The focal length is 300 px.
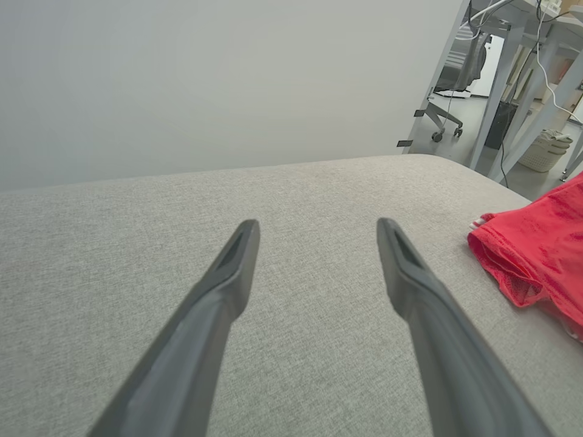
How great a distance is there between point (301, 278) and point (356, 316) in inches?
1.98

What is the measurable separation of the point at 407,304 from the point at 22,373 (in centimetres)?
19.6

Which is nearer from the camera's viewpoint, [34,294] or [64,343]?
[64,343]

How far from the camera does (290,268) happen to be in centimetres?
24.4

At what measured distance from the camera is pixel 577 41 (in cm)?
82.9

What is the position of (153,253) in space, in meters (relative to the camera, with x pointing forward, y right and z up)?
(0.236, -0.107, -0.027)

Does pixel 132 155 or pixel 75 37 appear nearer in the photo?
pixel 75 37

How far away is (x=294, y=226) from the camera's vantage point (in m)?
0.292

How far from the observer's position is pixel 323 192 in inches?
14.34

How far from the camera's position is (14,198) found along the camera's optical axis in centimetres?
27.8

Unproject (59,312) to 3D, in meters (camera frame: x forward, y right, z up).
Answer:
(0.186, -0.142, -0.058)

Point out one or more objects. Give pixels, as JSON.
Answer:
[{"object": "chair", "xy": [452, 73]}]

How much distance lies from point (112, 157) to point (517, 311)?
618 millimetres

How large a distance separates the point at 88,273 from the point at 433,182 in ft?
1.472

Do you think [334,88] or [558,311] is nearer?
[558,311]

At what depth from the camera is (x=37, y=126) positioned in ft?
1.492

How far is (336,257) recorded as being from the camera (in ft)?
0.865

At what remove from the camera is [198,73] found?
0.512 metres
